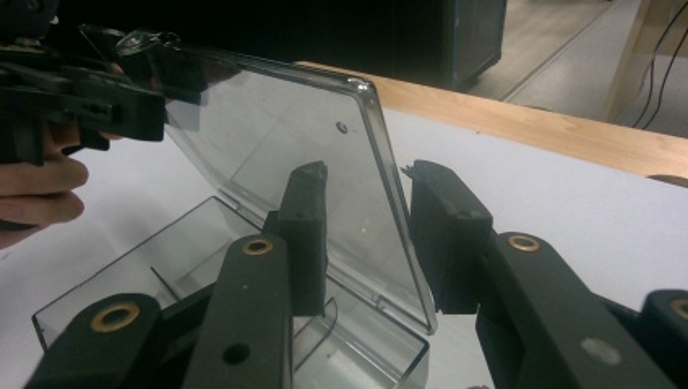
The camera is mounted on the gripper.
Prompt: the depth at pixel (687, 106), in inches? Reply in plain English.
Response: In camera coordinates, pixel (687, 106) has a depth of 47.5 in.

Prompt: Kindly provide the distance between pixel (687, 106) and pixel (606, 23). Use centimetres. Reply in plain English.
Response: Measured in 3D, the distance from pixel (687, 106) to pixel (606, 23) is 129.3 cm.

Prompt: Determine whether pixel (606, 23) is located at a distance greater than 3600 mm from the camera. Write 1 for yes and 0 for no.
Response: 0

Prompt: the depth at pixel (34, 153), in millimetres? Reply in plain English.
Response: Pixel (34, 153) sits 173 mm from the camera.

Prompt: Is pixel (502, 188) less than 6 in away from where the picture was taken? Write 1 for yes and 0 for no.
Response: 0

